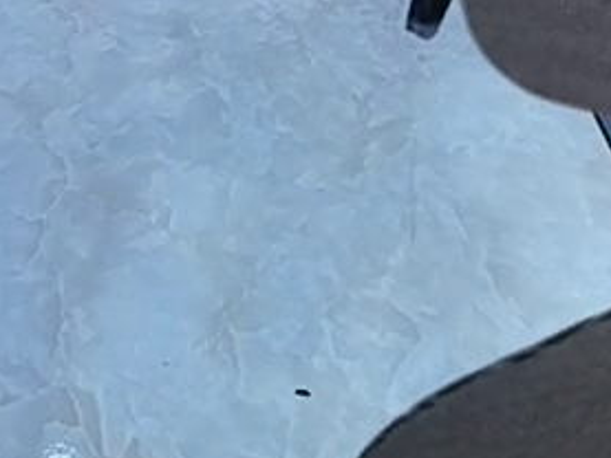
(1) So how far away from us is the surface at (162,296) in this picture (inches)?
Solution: 9.8
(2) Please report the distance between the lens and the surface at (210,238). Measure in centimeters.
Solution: 27.0
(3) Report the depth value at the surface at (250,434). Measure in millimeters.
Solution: 219
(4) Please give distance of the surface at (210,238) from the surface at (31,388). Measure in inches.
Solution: 3.2
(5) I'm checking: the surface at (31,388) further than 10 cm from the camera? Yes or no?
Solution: Yes
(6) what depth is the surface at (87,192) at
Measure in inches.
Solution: 11.0
